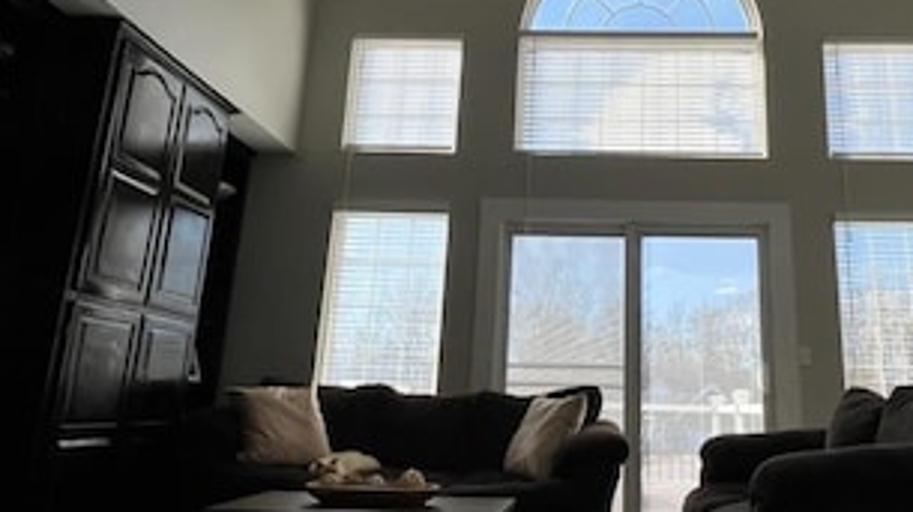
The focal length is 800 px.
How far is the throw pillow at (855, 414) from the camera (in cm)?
288.4
